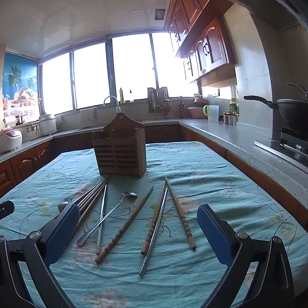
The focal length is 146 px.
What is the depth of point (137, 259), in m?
0.166
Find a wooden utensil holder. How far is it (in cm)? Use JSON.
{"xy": [120, 148], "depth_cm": 39.5}
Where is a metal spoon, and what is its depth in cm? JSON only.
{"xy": [113, 209], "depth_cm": 28.0}
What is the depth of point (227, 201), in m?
0.250
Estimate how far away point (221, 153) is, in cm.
54.8
